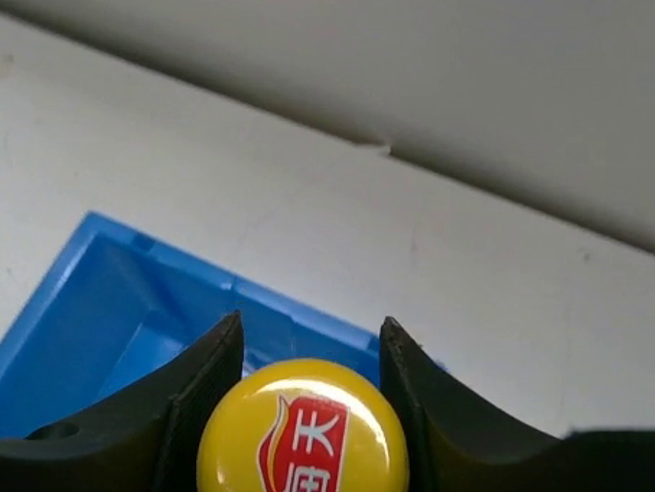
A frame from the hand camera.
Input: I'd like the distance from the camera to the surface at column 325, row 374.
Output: 9.1 centimeters or so.
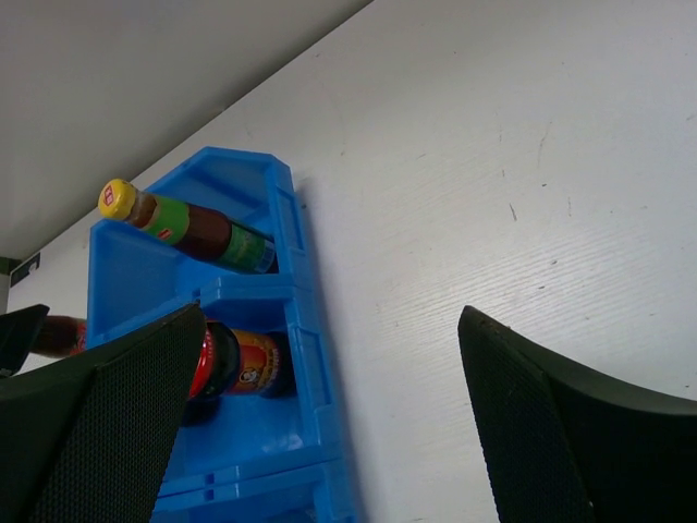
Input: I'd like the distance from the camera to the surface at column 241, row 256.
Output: 42.5 centimeters or so.
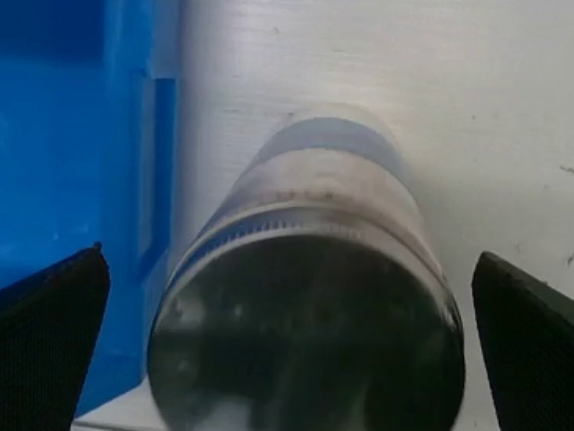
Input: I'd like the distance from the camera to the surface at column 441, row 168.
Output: 24.6 centimeters or so.
